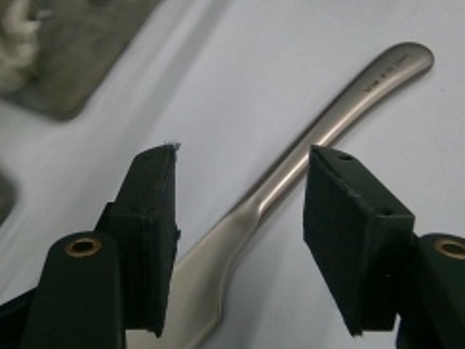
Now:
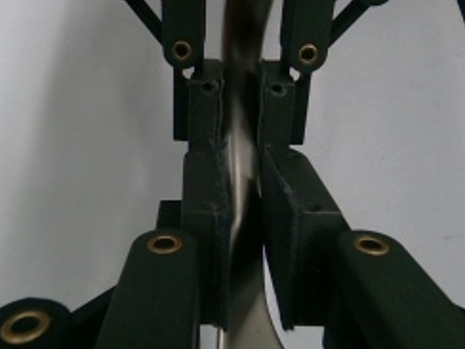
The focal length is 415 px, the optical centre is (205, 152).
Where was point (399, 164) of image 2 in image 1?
out of view
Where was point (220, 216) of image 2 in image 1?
on the gripper
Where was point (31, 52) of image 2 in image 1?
out of view
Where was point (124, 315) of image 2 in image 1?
on the gripper
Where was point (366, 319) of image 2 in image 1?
on the gripper
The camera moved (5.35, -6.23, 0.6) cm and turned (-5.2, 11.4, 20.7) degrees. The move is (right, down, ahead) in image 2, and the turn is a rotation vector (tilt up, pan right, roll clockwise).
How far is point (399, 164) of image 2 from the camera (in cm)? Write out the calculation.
Same point in image 1: out of view, so can't triangulate
Depth ≈ 16.4 cm
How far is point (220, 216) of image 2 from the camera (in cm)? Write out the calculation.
Same point in image 1: it moves with the camera, so can't triangulate
Depth ≈ 7.2 cm
